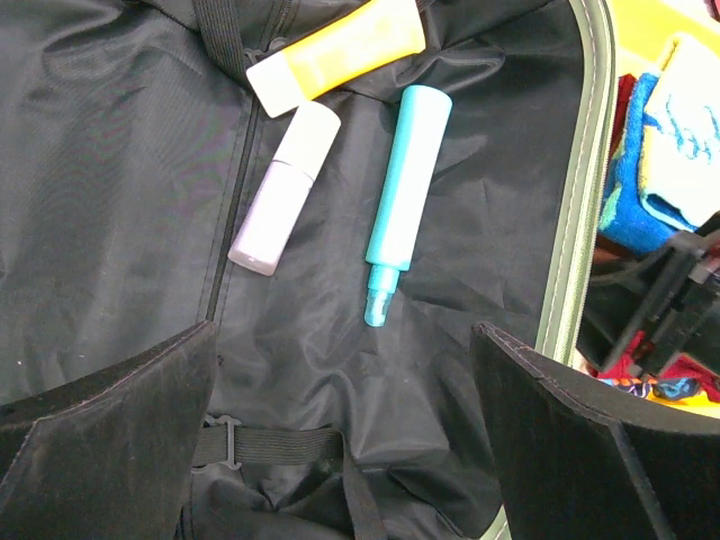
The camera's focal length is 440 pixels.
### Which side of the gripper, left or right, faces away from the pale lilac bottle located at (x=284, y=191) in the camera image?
right

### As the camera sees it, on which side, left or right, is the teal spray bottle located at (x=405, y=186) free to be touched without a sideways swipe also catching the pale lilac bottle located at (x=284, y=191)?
right

